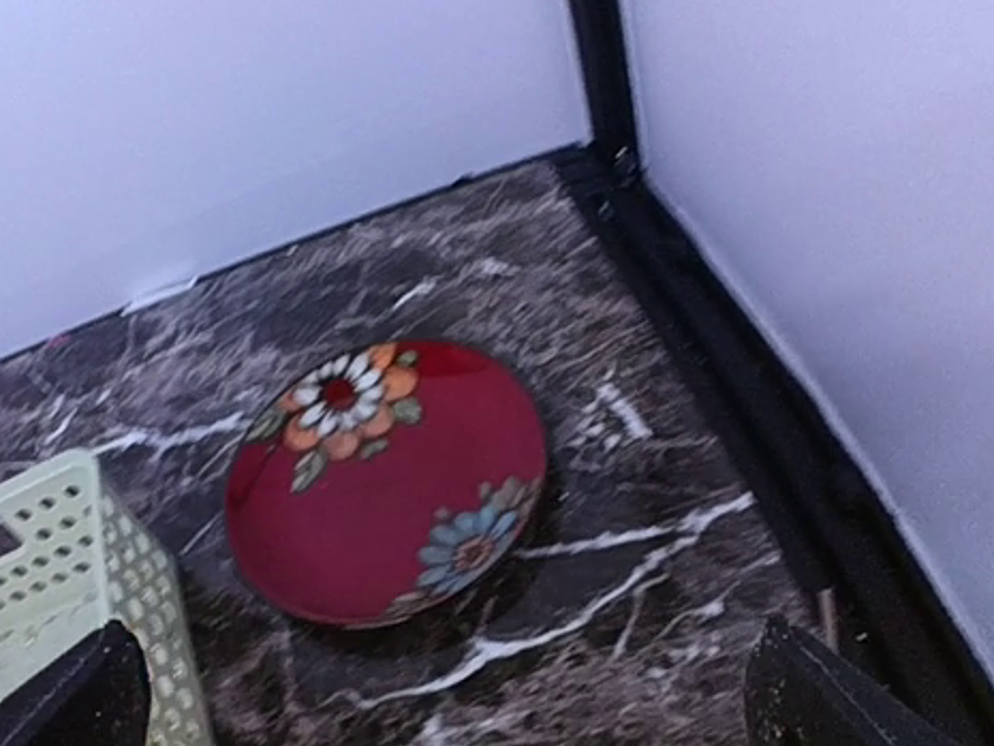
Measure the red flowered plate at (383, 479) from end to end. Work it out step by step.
Physical size ≈ 15.5 cm
Opposite edges: (234, 557), (534, 407)
Size in the image = sqrt((534 - 234)^2 + (557 - 407)^2) = 335 px
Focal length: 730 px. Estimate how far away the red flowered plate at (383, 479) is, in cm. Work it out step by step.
Distance from the camera = focal length * physical size / size in the image = 730 * 15.5 / 335 = 33.8 cm
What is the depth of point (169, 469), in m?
0.386
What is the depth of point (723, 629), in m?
0.249
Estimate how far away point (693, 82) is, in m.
0.389
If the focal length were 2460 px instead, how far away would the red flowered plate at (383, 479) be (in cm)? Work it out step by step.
Distance from the camera = focal length * physical size / size in the image = 2460 * 15.5 / 335 = 113.8 cm
